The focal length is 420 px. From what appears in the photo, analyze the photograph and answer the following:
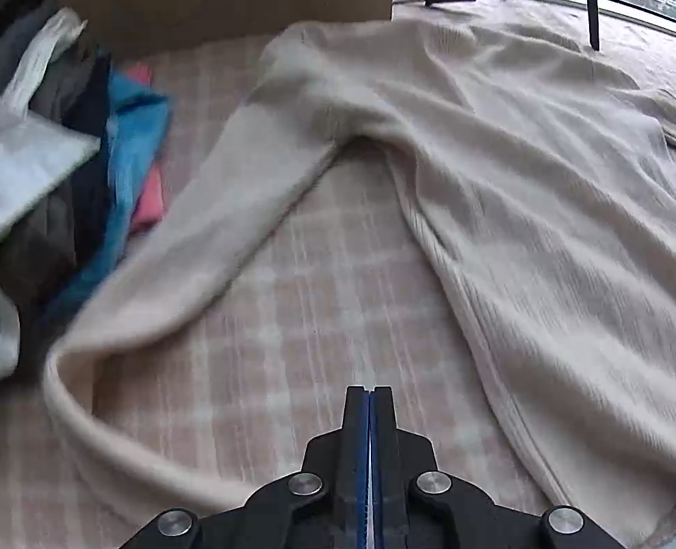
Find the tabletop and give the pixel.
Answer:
[241,372]

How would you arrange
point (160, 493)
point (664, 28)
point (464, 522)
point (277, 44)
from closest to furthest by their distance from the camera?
point (464, 522)
point (160, 493)
point (277, 44)
point (664, 28)

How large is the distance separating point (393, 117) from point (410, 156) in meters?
0.038

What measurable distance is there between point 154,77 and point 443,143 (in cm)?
28.9

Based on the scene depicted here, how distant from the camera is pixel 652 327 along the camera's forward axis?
0.228 m

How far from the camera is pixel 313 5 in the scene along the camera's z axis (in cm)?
36.0

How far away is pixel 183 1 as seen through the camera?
1.066ft

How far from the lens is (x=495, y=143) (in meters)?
0.314

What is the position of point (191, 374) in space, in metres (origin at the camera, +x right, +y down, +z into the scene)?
(-0.083, 0.056, 0.223)

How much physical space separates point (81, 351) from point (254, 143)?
195 millimetres

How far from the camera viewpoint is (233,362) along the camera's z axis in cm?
22.7

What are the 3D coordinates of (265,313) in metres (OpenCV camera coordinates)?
(-0.042, 0.022, 0.242)

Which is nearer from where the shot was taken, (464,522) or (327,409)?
(464,522)

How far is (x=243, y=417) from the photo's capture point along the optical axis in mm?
212

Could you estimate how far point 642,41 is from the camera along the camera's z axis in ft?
1.580

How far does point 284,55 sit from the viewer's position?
0.323m

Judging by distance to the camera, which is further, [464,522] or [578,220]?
[578,220]

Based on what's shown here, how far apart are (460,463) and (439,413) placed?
29mm
